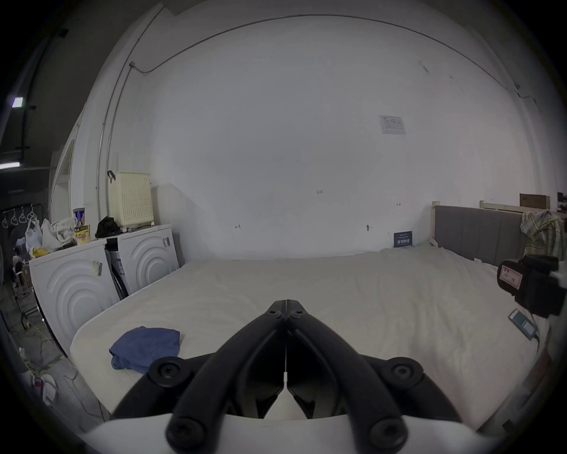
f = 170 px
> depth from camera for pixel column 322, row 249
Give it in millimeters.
1196 millimeters.
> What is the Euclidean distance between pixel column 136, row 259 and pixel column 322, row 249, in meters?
1.313 meters.
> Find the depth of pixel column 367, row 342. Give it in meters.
0.357 meters.
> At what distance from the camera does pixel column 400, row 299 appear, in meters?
0.496 meters.
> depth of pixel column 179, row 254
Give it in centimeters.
140.7 centimeters.
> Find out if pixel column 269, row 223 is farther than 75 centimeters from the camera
Yes.
